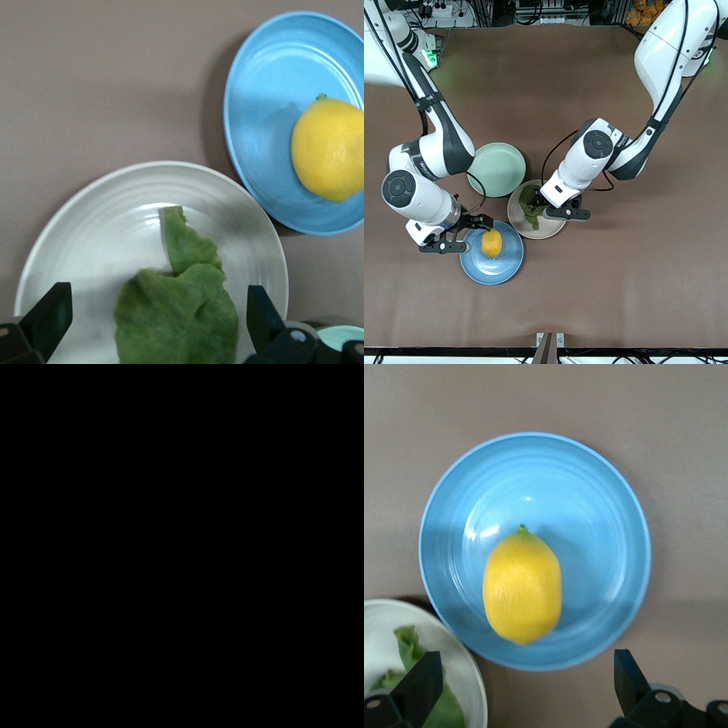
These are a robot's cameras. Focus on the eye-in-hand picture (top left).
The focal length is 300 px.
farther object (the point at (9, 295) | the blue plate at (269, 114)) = the blue plate at (269, 114)
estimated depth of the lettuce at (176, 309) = 8.3 inches
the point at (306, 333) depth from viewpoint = 4.1 inches
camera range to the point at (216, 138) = 10.0 inches
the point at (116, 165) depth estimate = 8.8 inches
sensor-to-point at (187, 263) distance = 8.7 inches
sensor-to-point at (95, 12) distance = 8.9 inches
